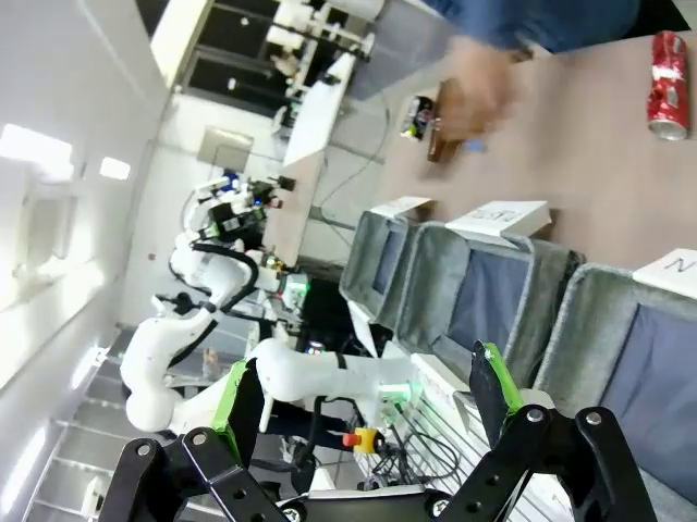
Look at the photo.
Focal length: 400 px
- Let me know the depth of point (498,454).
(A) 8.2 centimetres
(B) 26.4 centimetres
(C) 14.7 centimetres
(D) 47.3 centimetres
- (A)
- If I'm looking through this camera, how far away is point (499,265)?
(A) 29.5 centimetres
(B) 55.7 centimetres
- (B)
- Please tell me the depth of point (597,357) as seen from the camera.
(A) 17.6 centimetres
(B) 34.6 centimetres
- (B)
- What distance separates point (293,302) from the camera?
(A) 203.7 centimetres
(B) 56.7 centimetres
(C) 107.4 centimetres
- (A)
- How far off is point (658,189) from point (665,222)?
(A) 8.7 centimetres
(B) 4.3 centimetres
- (B)
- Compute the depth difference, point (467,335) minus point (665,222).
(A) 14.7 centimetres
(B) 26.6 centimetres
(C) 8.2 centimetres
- (B)
